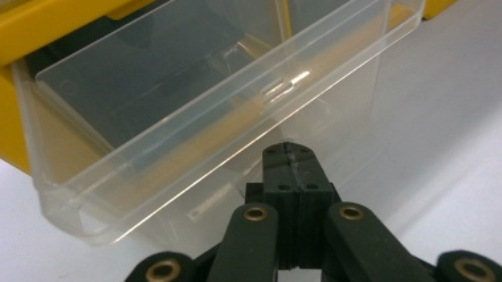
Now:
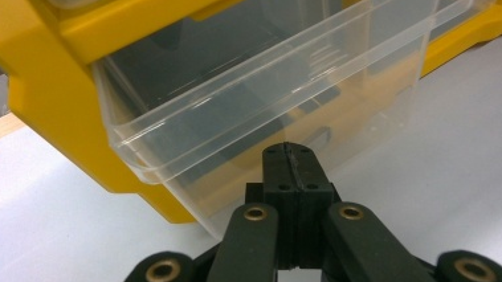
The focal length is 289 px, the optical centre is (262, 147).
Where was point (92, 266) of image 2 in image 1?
[45, 260]
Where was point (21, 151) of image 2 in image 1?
out of view
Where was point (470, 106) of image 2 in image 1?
[393, 86]
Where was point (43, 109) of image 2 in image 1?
out of view
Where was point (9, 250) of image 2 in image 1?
out of view
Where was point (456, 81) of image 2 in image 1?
[382, 64]
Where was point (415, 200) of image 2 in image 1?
[341, 174]
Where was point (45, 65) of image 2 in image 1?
out of view
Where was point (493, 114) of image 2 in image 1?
[411, 93]
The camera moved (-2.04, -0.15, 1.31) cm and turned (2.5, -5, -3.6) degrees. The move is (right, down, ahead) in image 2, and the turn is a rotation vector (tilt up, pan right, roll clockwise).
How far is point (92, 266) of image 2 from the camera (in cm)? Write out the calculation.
In image 1: (45, 260)
Lens distortion: small
Without the rotation = (45, 260) rotated by (-2.5, 5, 3.6) degrees = (72, 255)
Shift in x = 72 − 92 = -20 px
Pixels from centre = 72 − 262 = -190 px
Depth = (focal length × move right − pixels from centre × move ahead) / shift = (289 × (-2.04) − (-190) × 1.31) / (-20) = (-589.56 − (-248.9)) / (-20) = -340.66 / (-20) = 17.0 cm
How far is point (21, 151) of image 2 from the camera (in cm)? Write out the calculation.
In image 1: out of view, so can't triangulate
Depth ≈ 25.1 cm
